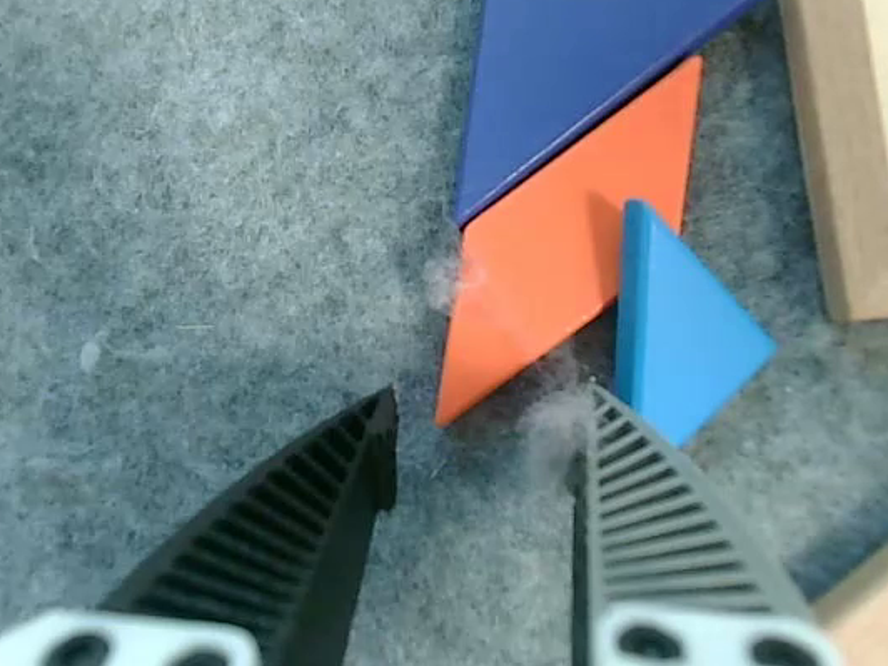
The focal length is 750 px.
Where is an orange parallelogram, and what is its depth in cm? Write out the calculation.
Pixel: (539, 254)
Opposite edges: (525, 183), (612, 299)
Apparent span = sqrt((612 - 525)^2 + (299 - 183)^2) = 145 px
Real span: about 2.4 cm
Depth = focal length * real span / apparent span = 750 * 2.4 / 145 = 12.4 cm
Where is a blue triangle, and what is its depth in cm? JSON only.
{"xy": [576, 37], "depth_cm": 12.8}
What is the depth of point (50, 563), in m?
0.15
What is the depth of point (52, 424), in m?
0.15
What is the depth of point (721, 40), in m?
0.13
